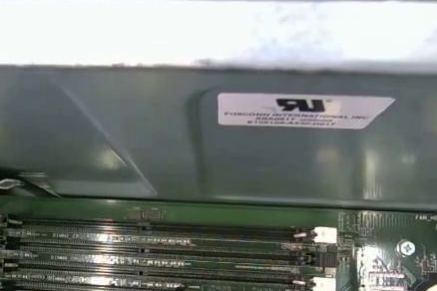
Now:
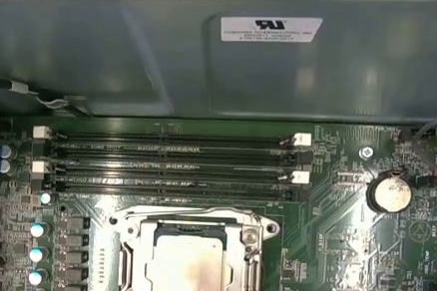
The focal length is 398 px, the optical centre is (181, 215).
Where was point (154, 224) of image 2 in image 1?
out of view
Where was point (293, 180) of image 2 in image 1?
[315, 289]
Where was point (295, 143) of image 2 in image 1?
[316, 238]
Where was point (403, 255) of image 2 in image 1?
out of view
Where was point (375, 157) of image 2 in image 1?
[418, 255]
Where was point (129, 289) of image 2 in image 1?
out of view
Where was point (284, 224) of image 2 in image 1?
out of view
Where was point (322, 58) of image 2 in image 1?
[372, 147]
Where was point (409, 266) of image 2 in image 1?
out of view
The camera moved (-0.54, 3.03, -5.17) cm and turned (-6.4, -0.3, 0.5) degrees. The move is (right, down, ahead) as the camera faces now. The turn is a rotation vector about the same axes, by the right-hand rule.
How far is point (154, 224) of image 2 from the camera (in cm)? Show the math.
In image 1: out of view, so can't triangulate
Depth by eye ≈ 23.1 cm
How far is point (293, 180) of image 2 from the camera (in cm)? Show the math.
In image 1: (315, 289)
Lens distortion: small
Without the rotation = (315, 289) rotated by (6.4, 0.3, -0.5) degrees = (316, 243)
Parallax in y = 243 - 180 = 63 px
Pixels from centre = 243 - 215 = 28 px
Depth = (focal length × move down - pixels from centre × move ahead) / parallax = (398 × 3.03 - 28 × (-5.17)) / 63 = (1205.94 - (-144.76)) / 63 = 1350.7 / 63 = 21.4 cm
